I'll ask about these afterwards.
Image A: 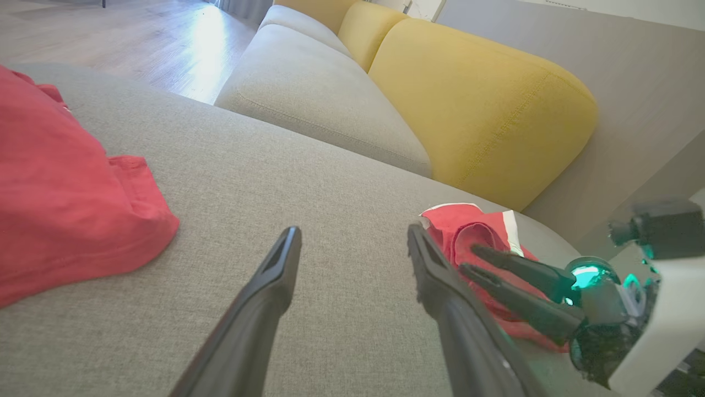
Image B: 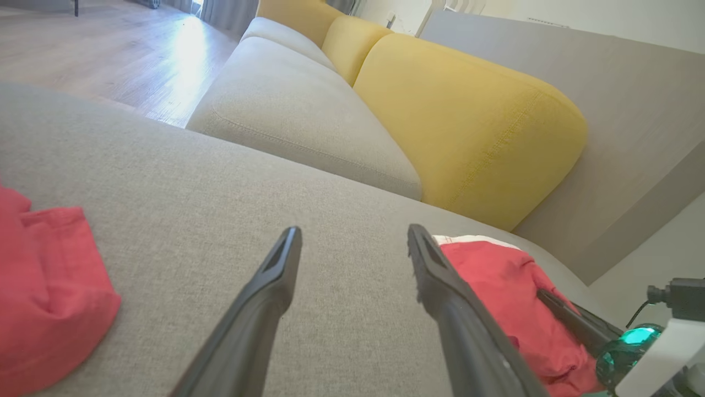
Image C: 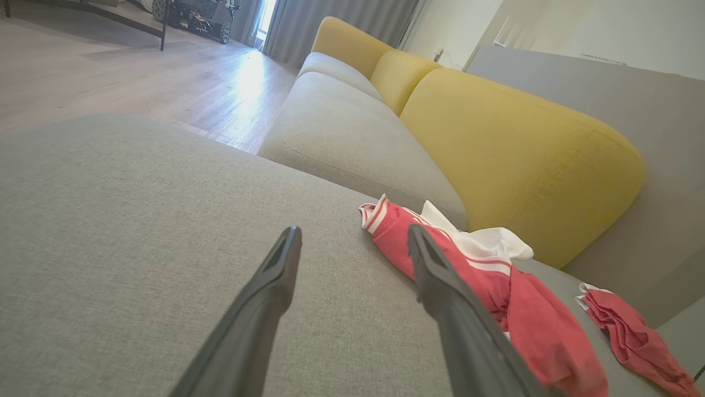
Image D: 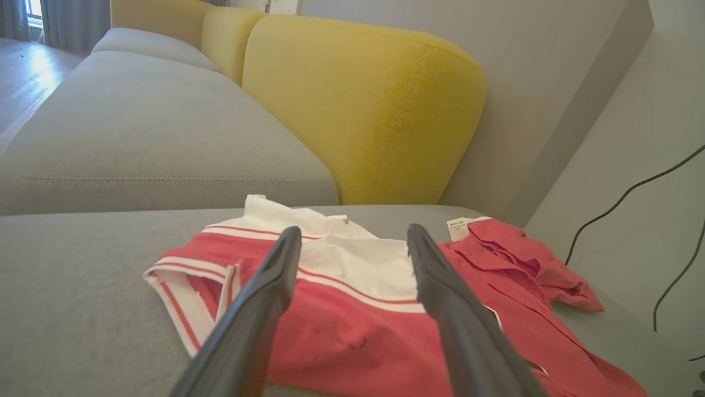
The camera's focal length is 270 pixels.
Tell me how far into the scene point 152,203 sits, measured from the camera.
Approximately 39.2 cm.
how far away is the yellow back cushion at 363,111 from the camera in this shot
Roughly 59.8 cm.
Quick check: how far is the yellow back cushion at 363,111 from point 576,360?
Straight line: 54.1 cm.
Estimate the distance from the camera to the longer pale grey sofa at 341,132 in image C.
Roughly 68.8 cm.
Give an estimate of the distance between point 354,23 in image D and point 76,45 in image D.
It's about 313.0 cm.
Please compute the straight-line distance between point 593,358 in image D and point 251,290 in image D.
Best guess: 34.6 cm.
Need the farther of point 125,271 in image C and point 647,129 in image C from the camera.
Point 647,129 in image C, by depth.
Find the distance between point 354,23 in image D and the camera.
It's 70.5 cm away.
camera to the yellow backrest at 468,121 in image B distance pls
68.4 cm, roughly.
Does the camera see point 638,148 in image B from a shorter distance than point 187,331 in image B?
no
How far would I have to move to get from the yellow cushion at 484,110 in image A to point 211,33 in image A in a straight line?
It's about 215.6 cm.
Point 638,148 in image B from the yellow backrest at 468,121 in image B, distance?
Roughly 39.6 cm.
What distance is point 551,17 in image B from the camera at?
About 109.6 cm.
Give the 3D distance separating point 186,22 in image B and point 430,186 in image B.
About 283.0 cm apart.
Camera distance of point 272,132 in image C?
64.2 cm from the camera.
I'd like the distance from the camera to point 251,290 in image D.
That's 7.4 cm.
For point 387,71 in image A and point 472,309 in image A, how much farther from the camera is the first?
Estimated 120.7 cm.
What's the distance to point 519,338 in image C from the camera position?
I'd say 22.3 cm.
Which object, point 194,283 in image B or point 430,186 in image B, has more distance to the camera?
The farther one is point 430,186 in image B.
